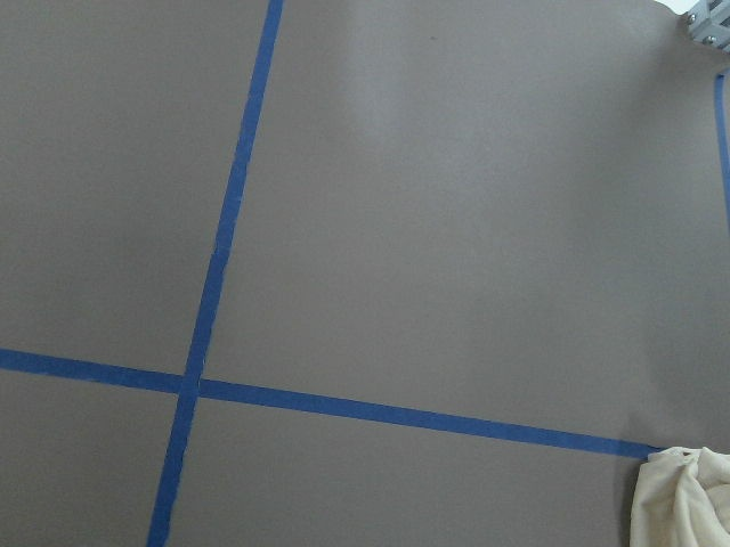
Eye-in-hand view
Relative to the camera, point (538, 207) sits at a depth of 38.7cm.
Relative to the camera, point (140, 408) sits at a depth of 27.9cm.
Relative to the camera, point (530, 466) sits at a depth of 32.8cm.
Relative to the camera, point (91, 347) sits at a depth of 28.1cm.
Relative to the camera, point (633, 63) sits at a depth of 45.9cm.
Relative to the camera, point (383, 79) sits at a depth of 38.3cm.
